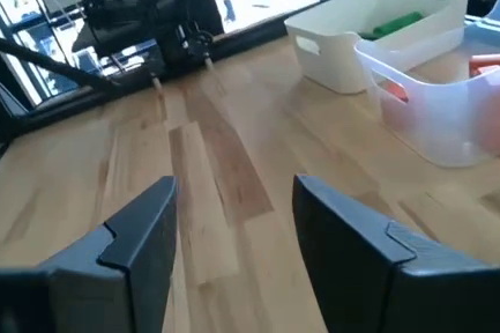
How far ahead along the tool axis is the white bin seen at (330, 45) from the TCP? A rough figure will do. Answer: Roughly 35 centimetres.
Looking at this frame, should the TCP go left to align with the white bin seen at (330, 45)? Write 1 for yes and 0 for no. Answer: 0
